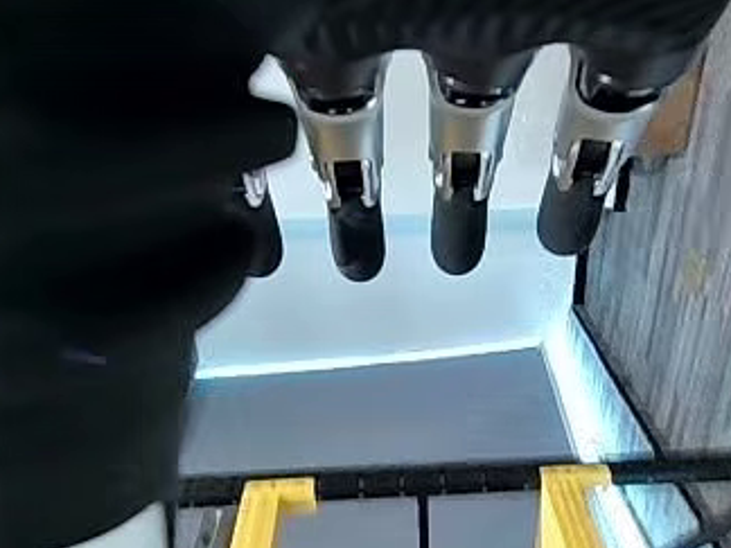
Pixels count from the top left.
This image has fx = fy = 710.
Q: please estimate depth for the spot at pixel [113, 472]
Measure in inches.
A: 2.5 in.
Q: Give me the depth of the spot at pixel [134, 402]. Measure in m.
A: 0.062 m.
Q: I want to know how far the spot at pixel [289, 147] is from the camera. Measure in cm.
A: 7.9 cm.
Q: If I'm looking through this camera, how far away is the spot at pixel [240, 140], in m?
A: 0.067 m.
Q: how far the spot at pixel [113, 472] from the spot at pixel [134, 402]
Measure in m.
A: 0.007 m.
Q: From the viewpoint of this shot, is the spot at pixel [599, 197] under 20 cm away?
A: Yes.
